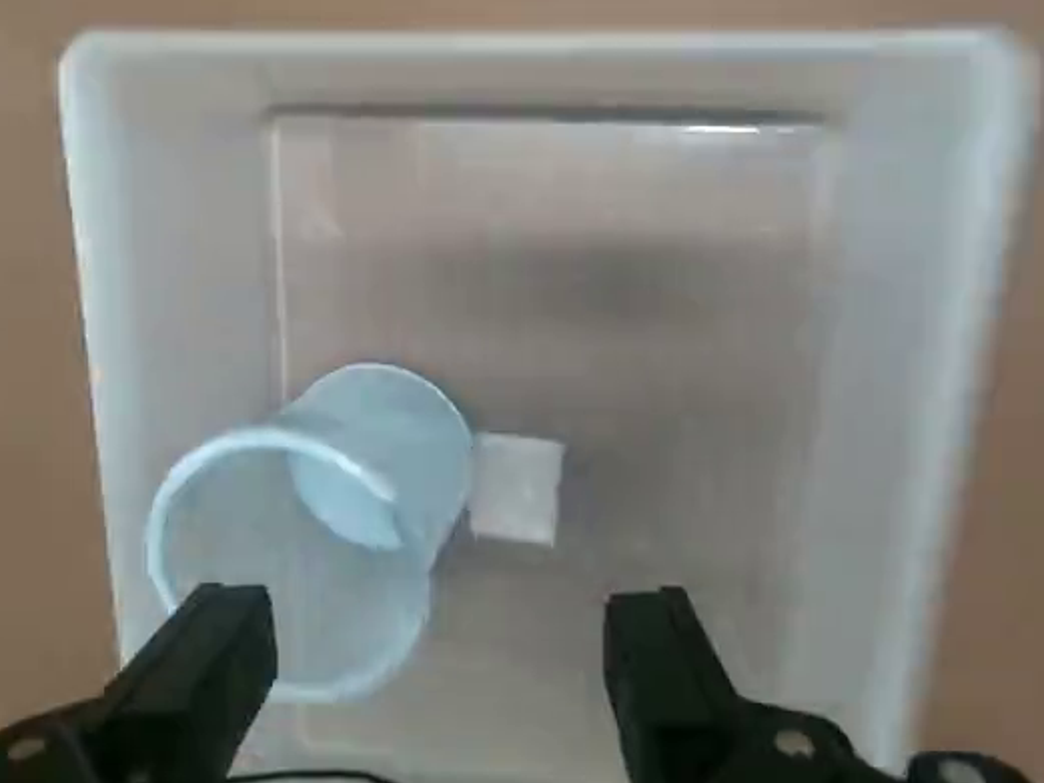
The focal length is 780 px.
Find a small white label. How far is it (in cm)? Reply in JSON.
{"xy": [513, 489], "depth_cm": 32.1}
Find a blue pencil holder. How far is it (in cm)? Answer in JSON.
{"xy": [331, 533], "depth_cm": 33.8}
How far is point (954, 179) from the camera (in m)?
0.194
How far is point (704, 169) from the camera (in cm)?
28.1
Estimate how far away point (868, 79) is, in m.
0.217
